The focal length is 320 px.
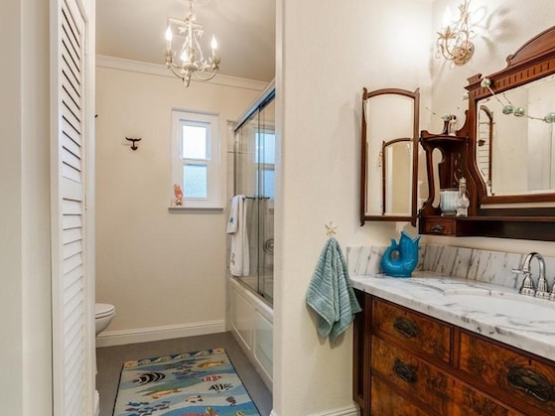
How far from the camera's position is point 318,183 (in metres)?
1.73

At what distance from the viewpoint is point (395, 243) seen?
180 centimetres

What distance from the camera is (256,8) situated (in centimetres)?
225

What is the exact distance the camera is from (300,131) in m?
1.69

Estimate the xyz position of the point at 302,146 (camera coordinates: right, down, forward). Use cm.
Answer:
(13, -32, 170)

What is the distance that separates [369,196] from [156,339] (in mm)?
2479

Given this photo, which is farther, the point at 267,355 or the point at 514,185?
the point at 267,355

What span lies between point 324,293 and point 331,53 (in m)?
1.28

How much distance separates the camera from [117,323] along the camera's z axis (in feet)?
9.69

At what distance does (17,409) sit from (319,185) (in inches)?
60.7

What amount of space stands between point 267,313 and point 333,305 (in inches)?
27.7

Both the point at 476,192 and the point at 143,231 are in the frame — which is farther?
the point at 143,231

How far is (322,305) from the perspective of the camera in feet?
5.36

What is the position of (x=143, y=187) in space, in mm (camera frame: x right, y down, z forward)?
(-1267, -194, 3050)

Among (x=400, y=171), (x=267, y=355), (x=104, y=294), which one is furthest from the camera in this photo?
(x=104, y=294)

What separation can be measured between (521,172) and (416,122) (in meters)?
0.54

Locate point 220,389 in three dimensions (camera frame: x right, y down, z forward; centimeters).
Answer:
(-39, 125, 217)

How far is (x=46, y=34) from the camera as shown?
121cm

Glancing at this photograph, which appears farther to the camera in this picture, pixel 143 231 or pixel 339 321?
pixel 143 231

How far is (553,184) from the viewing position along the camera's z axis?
4.50 feet

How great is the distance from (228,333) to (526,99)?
2983mm

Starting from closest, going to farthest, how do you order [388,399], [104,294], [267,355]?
[388,399], [267,355], [104,294]

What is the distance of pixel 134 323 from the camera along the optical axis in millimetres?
3001
